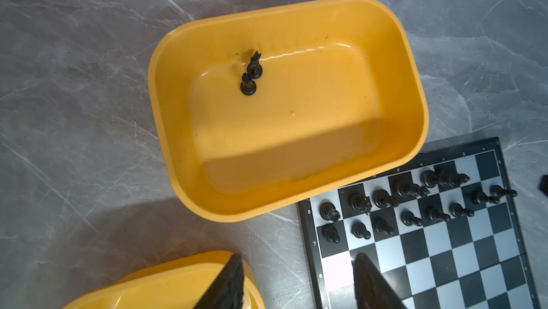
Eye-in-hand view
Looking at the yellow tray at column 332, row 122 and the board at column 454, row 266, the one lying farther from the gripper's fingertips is the board.
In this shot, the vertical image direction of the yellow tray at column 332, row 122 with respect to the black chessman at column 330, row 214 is up.
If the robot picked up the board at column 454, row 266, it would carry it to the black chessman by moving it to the left in the frame.
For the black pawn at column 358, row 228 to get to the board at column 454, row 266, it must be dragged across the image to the right.
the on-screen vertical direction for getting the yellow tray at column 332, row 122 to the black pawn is down
